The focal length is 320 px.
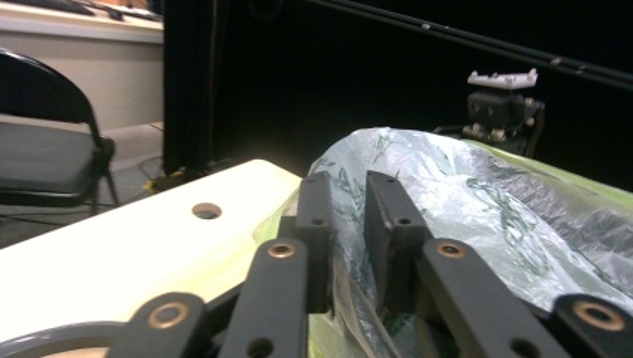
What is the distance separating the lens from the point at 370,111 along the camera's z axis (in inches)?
52.08

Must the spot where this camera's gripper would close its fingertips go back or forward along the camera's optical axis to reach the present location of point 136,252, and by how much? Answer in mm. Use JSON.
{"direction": "forward", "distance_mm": 310}

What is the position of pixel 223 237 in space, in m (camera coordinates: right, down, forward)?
(-0.142, 0.092, 0.494)

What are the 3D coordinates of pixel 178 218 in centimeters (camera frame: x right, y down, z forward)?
(-21.6, 6.4, 50.7)

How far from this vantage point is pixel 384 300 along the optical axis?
81 mm

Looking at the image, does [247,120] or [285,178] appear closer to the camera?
[285,178]

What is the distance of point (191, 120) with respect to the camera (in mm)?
1566

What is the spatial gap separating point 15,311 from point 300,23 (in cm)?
134.0

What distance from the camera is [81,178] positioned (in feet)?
2.951

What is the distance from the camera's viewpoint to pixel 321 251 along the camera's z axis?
7.8 cm

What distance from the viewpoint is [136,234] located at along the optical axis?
451 millimetres

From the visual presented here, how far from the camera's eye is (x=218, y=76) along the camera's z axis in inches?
60.91

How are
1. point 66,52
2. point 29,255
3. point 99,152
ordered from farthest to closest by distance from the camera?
point 66,52, point 99,152, point 29,255

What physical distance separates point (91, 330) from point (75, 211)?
1334 millimetres

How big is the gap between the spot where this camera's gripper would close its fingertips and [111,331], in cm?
31.7

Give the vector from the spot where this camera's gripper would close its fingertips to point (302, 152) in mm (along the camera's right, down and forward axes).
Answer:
(-76, -128, 1445)

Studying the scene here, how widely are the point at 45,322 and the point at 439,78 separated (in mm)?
1209

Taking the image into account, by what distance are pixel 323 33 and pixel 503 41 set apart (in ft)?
2.189

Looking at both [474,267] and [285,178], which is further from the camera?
[285,178]

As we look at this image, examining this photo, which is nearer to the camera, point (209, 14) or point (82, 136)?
point (82, 136)

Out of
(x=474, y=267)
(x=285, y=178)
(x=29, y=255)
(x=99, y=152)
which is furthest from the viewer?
(x=99, y=152)

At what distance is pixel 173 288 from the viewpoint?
39.0 cm

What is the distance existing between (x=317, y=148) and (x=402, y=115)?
427 mm

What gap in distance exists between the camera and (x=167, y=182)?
1.645 m

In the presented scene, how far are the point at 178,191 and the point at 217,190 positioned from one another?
6.8 centimetres

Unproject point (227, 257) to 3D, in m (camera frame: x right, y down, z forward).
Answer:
(-0.126, 0.113, 0.461)

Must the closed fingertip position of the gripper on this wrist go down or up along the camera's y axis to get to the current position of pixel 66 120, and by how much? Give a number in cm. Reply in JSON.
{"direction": "up", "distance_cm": 14.9}
